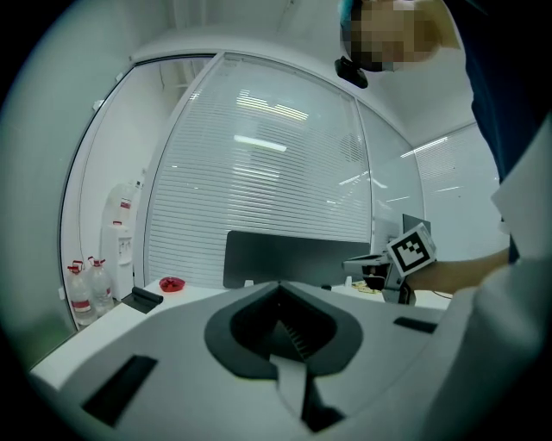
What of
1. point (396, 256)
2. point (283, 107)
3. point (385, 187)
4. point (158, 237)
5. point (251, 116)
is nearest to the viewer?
point (396, 256)

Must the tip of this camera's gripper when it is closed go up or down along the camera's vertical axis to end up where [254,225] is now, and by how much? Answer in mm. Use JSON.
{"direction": "up", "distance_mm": 33}

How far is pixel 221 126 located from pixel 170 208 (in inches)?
18.57

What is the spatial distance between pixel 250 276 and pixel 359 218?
2.327 ft

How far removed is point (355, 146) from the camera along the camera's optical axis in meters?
0.794

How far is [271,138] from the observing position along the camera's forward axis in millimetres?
616

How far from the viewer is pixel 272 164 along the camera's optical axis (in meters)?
0.608

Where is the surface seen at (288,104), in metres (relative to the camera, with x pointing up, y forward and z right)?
(0.746, 0.669, 0.069)

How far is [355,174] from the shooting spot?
0.761 metres

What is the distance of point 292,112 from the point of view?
0.670m

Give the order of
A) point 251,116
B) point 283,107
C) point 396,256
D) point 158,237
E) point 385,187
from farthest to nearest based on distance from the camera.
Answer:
point 385,187 > point 283,107 > point 251,116 > point 158,237 > point 396,256

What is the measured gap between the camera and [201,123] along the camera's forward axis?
20.48 inches

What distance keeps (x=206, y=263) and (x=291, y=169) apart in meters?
0.594

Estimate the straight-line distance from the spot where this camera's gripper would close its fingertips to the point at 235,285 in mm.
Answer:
467

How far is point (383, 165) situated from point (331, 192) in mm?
691

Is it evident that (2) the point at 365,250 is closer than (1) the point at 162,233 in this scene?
No

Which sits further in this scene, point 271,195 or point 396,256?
point 271,195

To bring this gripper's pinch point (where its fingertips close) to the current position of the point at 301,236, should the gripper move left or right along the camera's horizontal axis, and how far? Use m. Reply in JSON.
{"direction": "right", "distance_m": 0.106}

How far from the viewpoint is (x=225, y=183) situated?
0.541m

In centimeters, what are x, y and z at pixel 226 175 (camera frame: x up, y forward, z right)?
(20.4, 54.4, -23.1)

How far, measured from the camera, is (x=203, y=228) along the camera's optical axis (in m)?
0.502

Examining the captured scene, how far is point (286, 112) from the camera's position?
658 mm

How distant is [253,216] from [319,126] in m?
0.726

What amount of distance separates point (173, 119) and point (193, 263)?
73.8 cm

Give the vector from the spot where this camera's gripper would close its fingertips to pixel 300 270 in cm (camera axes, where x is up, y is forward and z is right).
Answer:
(-17.7, 45.6, 9.6)

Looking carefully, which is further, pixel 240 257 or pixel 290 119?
pixel 290 119

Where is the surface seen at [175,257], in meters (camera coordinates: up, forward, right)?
(-0.160, 0.459, -0.435)
